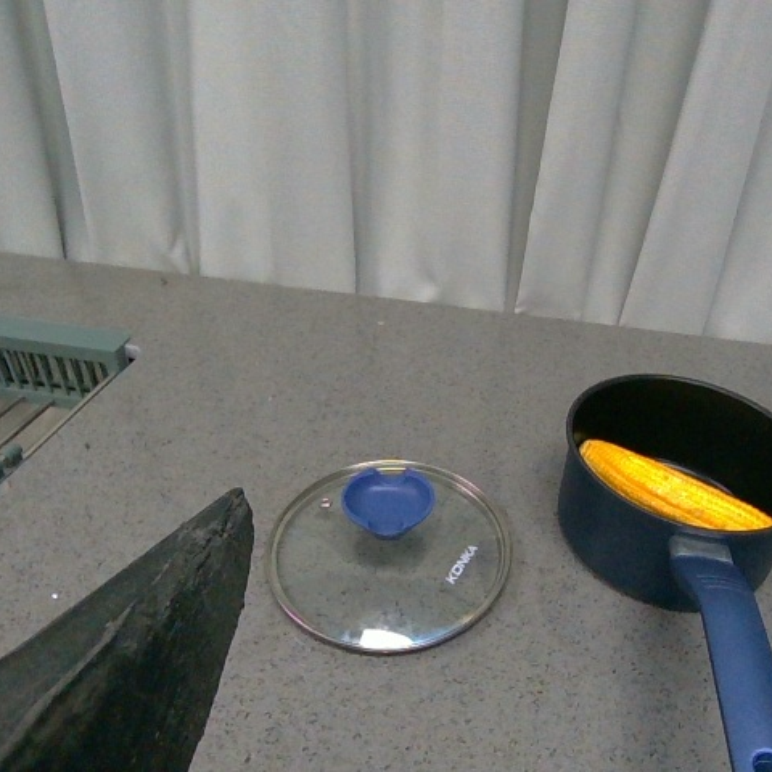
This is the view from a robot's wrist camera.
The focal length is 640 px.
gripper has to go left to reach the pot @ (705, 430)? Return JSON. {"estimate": false}
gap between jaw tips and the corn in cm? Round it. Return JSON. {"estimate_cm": 34}
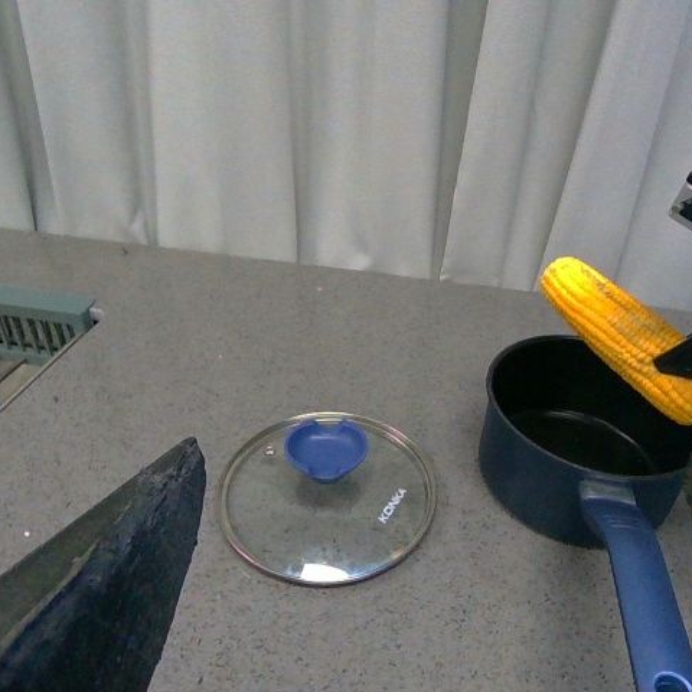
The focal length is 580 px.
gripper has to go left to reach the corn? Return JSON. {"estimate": false}
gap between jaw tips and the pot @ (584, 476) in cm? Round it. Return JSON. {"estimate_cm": 31}
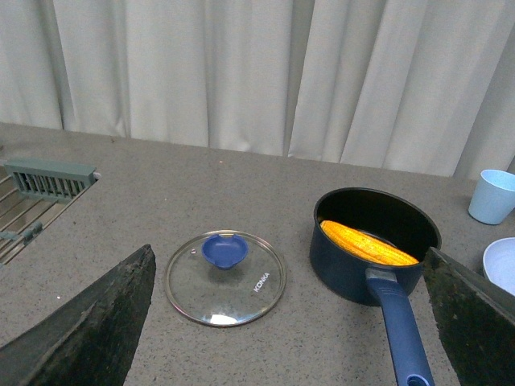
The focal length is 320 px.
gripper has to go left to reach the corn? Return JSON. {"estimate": false}
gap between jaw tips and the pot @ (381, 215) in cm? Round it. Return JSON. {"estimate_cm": 45}
